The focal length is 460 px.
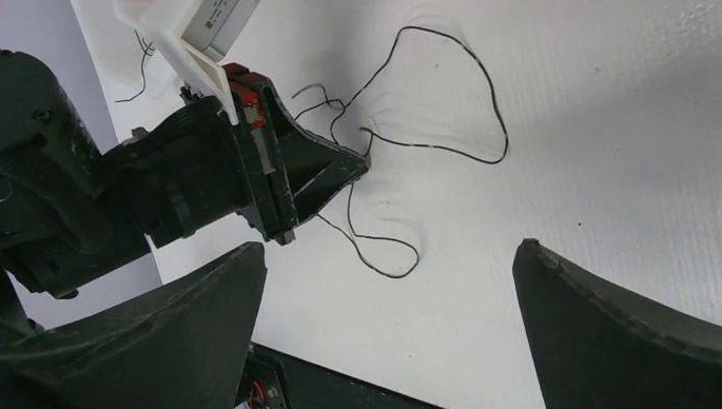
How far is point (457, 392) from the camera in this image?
35.3cm

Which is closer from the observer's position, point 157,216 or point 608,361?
point 608,361

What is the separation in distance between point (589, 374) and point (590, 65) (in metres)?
0.18

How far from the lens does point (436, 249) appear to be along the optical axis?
1.071 feet

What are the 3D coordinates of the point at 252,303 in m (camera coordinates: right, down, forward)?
(-0.032, 0.029, 0.137)

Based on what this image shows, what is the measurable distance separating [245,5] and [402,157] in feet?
0.49

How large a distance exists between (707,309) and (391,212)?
0.21 m

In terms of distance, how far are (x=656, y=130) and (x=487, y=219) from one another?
4.38 inches

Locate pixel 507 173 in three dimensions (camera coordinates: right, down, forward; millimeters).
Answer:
(88, -19, 268)

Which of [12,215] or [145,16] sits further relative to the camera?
[145,16]

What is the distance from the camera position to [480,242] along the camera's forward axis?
0.975 ft

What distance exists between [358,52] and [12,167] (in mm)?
221

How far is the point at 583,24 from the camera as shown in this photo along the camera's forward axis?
214mm

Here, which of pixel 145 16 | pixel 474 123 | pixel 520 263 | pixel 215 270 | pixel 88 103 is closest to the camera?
pixel 215 270

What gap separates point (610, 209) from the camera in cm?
22.9

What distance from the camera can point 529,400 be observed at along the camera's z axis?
305 mm

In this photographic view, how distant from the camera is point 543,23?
0.746 ft

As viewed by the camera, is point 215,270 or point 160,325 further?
point 215,270

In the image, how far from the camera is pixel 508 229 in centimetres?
27.8

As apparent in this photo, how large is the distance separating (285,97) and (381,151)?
11.9cm

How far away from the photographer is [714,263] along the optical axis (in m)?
0.20

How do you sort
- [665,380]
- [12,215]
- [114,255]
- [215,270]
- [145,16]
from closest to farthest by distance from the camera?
[665,380] < [215,270] < [12,215] < [145,16] < [114,255]

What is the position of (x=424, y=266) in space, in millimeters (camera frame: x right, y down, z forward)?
(47, 45, 340)
